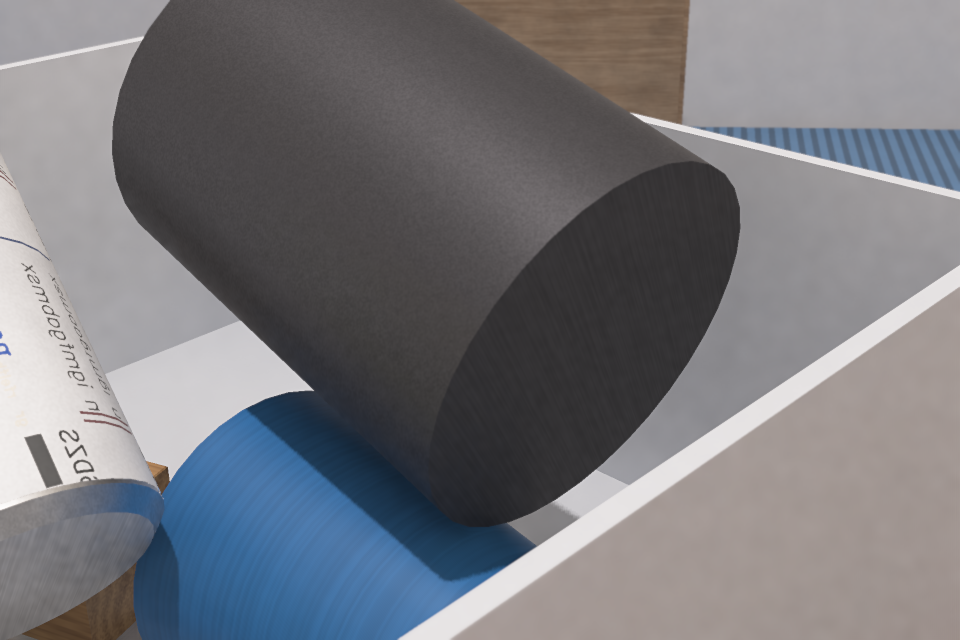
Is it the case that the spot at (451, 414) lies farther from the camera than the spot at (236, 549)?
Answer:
No.
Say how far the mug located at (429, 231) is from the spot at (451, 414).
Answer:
3.3 cm.
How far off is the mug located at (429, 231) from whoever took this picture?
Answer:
22.7 cm.
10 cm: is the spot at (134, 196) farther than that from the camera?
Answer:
Yes.
